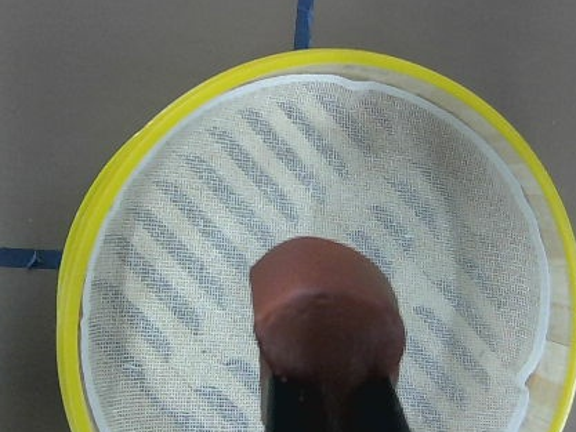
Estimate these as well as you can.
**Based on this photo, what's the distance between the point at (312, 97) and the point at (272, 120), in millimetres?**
About 21 mm, straight-line.

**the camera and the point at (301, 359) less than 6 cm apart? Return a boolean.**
false

